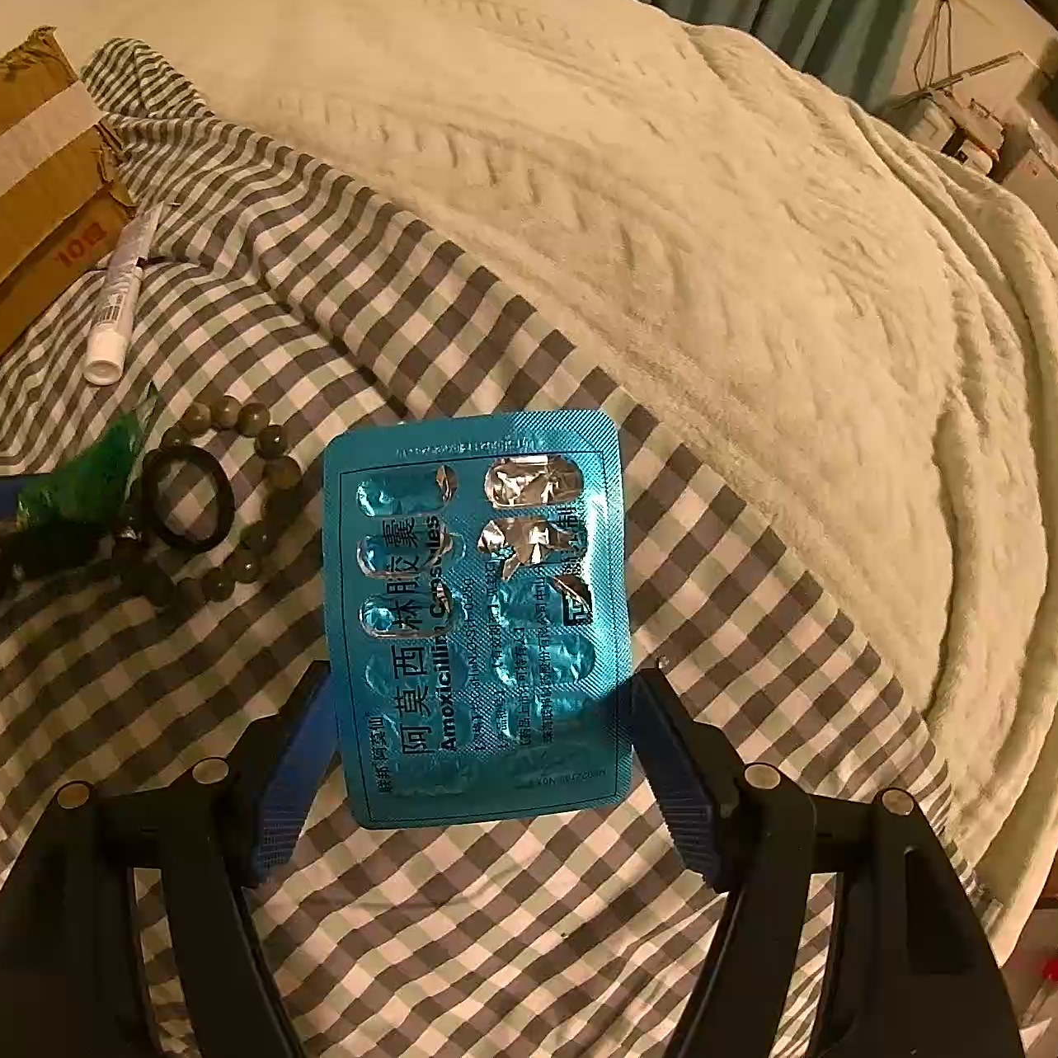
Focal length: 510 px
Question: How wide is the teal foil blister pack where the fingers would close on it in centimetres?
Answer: 6.1 centimetres

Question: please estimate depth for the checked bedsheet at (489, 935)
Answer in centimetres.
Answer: 12.7 centimetres

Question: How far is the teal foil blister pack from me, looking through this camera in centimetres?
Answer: 9.9 centimetres

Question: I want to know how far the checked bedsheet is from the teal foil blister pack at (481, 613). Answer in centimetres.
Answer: 11.6 centimetres

